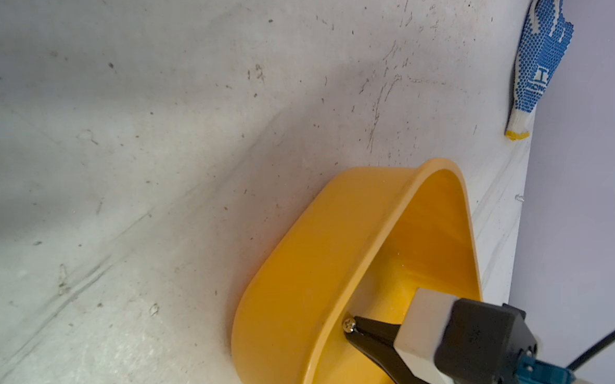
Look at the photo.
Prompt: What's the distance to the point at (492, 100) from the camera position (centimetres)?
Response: 41 centimetres

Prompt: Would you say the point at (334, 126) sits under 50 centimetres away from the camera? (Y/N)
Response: Y

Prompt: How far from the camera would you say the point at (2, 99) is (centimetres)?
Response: 11 centimetres

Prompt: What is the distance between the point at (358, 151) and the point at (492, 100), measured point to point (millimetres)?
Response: 262 millimetres

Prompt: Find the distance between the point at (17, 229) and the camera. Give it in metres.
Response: 0.11 metres

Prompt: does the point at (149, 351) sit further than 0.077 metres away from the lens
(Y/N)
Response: Y

